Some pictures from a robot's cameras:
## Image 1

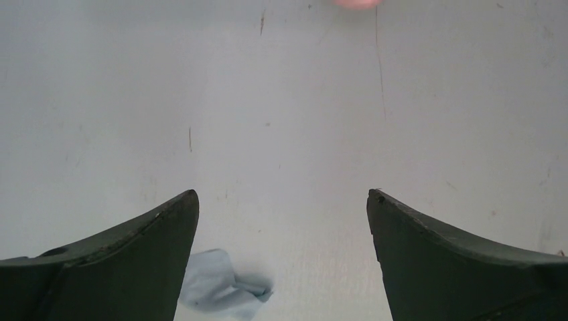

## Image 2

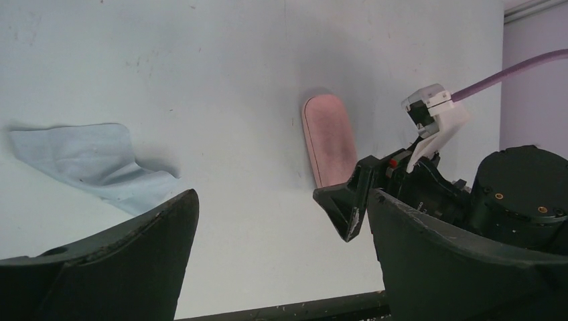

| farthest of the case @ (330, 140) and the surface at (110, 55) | The case @ (330, 140). |
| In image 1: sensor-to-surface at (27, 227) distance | 0.327 metres. |
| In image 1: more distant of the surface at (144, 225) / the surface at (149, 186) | The surface at (149, 186). |
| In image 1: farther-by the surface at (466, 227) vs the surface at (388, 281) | 0.196 metres. |
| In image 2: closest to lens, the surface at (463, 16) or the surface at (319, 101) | The surface at (319, 101). |
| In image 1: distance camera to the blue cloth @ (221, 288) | 0.326 metres. |
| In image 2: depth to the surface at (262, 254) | 0.354 metres. |
